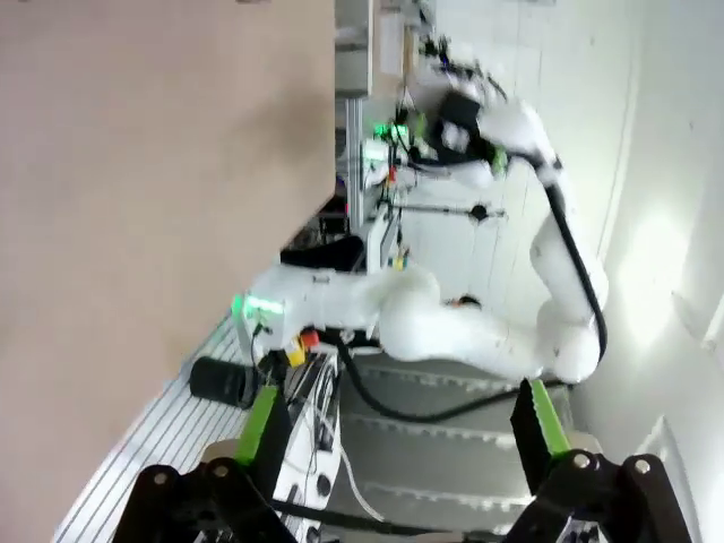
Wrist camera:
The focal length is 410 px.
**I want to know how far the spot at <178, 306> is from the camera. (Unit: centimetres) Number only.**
39.5

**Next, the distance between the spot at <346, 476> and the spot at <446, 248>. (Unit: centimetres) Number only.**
206.2

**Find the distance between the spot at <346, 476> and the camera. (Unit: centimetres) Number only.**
257.3

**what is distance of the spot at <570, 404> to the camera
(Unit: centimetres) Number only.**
369.8

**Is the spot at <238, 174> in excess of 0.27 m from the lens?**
yes

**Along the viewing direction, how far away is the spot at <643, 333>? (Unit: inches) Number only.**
97.6

